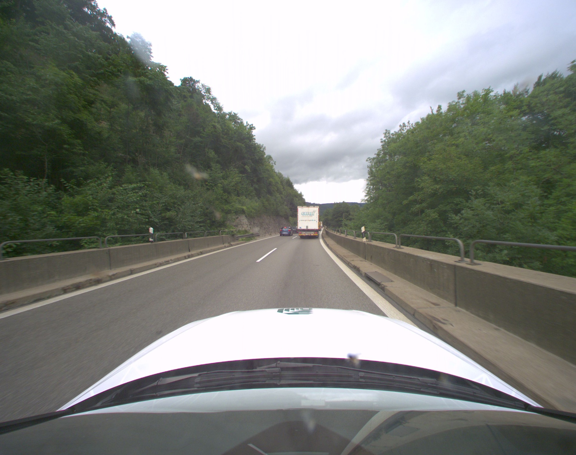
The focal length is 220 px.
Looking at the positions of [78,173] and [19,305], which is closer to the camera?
[19,305]

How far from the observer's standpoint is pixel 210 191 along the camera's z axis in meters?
27.1

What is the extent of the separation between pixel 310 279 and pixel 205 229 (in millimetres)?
14760

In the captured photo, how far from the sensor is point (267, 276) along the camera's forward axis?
676cm

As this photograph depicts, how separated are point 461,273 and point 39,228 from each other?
44.6ft

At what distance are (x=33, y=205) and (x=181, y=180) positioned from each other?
14.0 m

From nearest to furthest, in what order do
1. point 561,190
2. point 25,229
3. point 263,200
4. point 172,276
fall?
1. point 172,276
2. point 25,229
3. point 561,190
4. point 263,200

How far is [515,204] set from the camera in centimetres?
1157

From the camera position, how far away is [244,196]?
32024mm

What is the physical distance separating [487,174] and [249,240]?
1949cm

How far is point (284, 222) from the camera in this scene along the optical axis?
5368 centimetres

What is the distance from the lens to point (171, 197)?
17.3 metres

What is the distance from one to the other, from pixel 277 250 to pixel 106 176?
1204 centimetres

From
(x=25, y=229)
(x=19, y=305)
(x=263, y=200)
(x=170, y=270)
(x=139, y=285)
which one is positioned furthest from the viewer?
(x=263, y=200)

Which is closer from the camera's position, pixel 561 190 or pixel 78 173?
pixel 561 190

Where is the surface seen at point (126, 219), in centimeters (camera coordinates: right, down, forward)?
(-925, -38, 1206)

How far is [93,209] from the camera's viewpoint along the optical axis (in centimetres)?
1089

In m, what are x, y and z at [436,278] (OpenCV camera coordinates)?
(2.76, 0.99, 4.12)

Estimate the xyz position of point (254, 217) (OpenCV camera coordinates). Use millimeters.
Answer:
(-5335, -1236, 30521)

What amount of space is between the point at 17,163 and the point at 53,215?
4597 mm

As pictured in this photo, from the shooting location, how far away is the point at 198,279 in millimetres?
6387

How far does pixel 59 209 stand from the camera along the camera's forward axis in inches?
496

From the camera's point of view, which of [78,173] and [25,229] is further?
[78,173]
